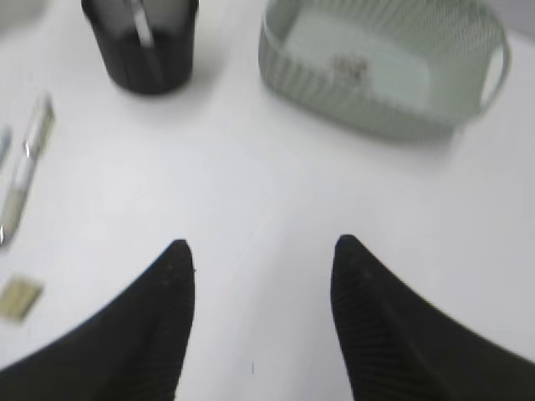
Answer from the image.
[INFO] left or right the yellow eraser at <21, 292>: left
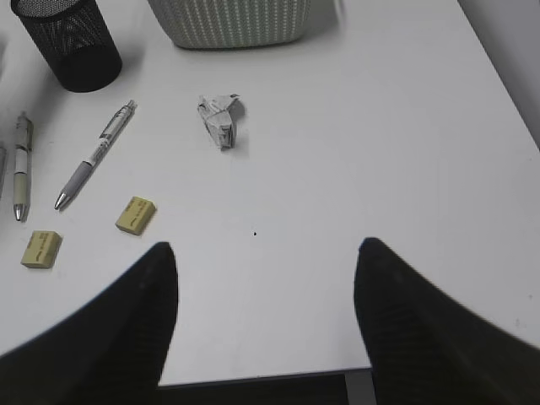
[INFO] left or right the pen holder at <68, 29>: left
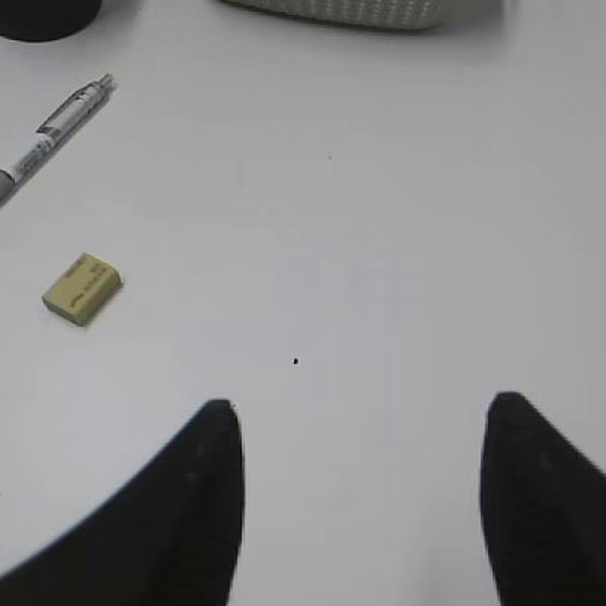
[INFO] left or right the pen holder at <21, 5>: left
